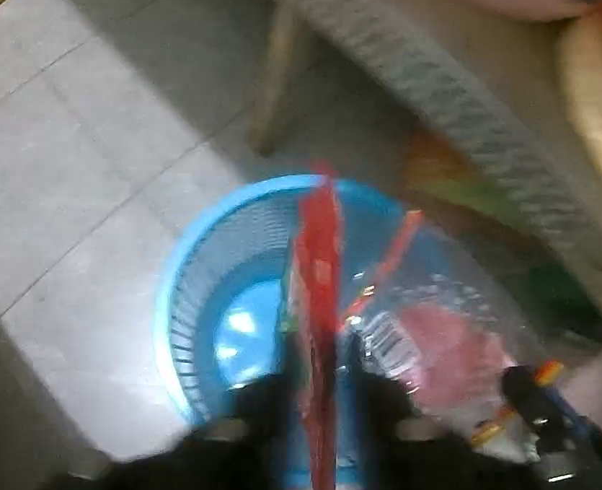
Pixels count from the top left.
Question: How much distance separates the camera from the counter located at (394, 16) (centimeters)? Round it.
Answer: ~26 centimeters

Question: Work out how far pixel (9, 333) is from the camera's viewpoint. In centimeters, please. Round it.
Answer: ~49 centimeters

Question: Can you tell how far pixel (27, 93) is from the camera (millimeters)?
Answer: ~585 millimeters

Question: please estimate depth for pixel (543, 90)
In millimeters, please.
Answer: ~258 millimeters

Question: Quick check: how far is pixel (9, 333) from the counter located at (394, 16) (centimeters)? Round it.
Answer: ~57 centimeters

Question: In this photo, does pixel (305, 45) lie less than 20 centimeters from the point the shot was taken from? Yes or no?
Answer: no

